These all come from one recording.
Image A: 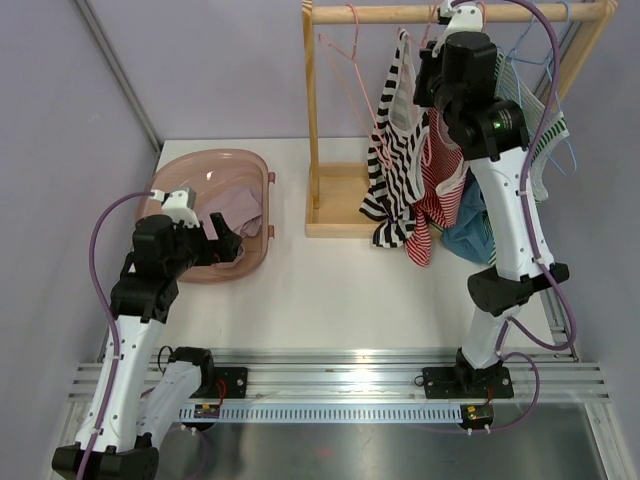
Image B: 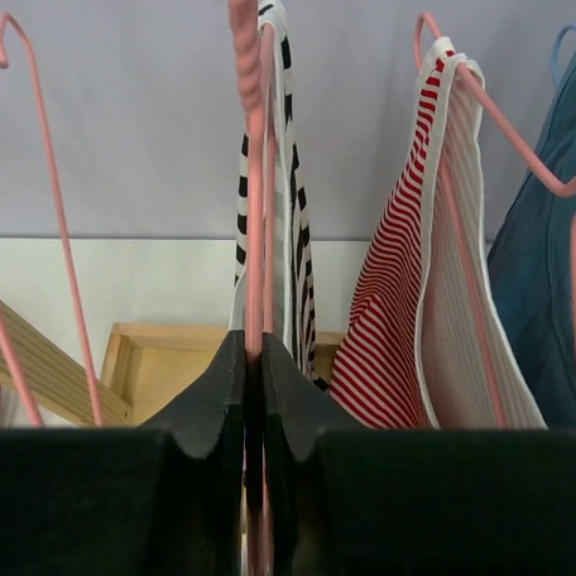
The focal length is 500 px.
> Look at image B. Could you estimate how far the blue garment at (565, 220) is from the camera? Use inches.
~11.4 in
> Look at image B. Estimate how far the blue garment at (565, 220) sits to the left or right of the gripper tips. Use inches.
right: 7.2 in
